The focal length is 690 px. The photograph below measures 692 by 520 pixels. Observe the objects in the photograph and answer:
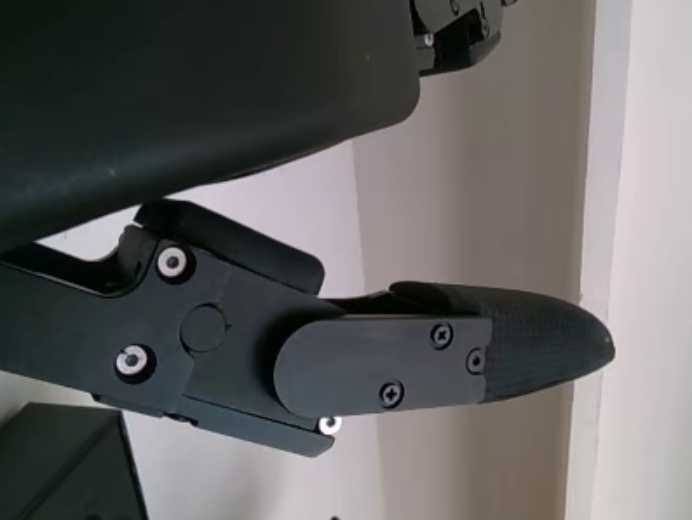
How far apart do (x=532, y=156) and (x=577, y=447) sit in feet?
0.808

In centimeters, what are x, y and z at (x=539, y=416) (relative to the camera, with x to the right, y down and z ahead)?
(18.5, 14.9, 65.1)

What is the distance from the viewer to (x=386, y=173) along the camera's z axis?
58.8 cm

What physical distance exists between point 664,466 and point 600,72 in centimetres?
38.7

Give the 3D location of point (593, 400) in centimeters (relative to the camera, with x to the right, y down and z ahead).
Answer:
(20.1, 11.4, 55.0)

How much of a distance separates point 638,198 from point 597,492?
0.298 m

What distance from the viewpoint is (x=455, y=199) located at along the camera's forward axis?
58.2 centimetres

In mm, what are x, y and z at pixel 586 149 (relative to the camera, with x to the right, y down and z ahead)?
(167, -77, 470)

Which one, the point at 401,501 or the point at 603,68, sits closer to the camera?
the point at 603,68

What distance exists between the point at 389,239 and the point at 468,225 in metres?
0.071

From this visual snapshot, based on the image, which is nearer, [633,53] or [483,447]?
[633,53]

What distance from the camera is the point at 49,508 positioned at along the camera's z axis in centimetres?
18.1

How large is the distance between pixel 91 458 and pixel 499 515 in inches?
23.76

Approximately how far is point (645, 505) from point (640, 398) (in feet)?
0.413

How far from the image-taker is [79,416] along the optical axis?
208 millimetres

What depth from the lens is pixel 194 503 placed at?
0.335m

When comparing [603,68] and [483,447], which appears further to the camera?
[483,447]

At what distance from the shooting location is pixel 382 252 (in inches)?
24.33

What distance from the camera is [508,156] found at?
21.83 inches

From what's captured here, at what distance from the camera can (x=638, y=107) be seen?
0.496 meters

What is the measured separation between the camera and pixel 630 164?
0.515m
